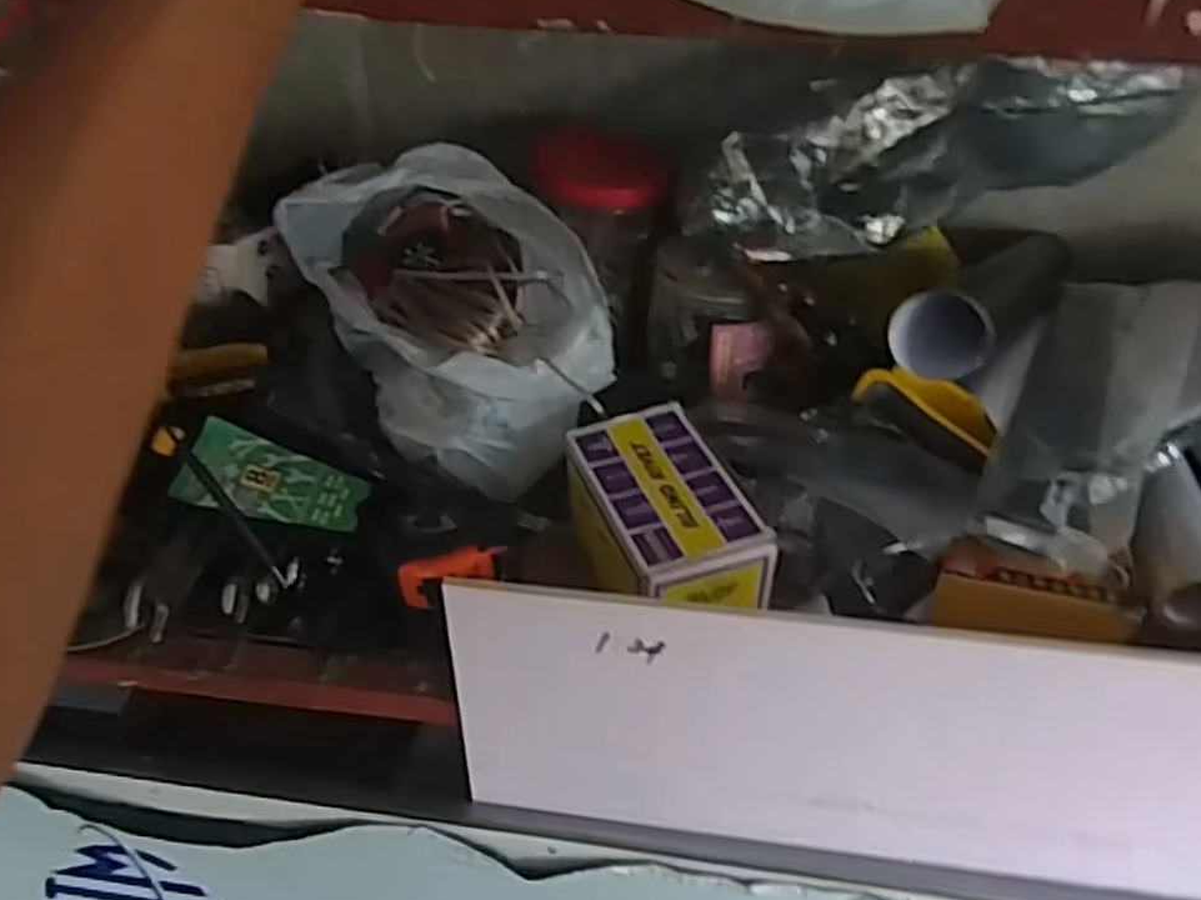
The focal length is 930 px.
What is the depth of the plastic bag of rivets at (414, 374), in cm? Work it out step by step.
Edge pixels: (347, 168), (522, 496)
True size ≈ 25.9 cm
Size in the image = sqrt((522 - 347)^2 + (496 - 168)^2) = 372 px
Depth = focal length * true size / size in the image = 930 * 25.9 / 372 = 64.8 cm
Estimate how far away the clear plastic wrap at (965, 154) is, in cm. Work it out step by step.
Edge pixels: (687, 194), (1177, 119)
True size ≈ 34.4 cm
Size in the image = sqrt((1177 - 687)^2 + (194 - 119)^2) = 496 px
Depth = focal length * true size / size in the image = 930 * 34.4 / 496 = 64.5 cm
